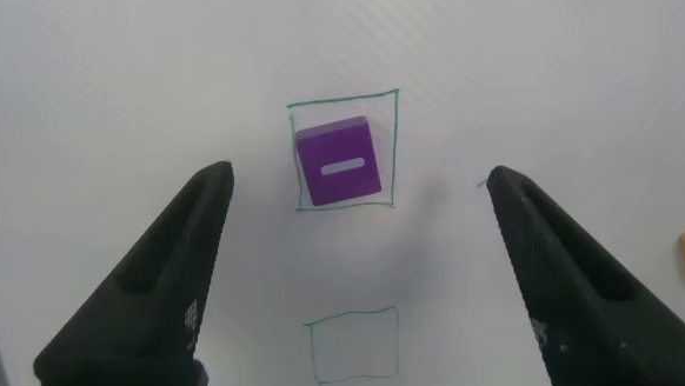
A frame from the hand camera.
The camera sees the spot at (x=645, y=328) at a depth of 7.4 cm.
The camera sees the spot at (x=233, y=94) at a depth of 15.6 cm.
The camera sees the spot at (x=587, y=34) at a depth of 15.7 cm.
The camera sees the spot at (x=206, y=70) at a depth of 15.2 cm.
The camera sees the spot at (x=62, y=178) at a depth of 16.4 cm.
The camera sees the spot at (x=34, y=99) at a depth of 15.0 cm.
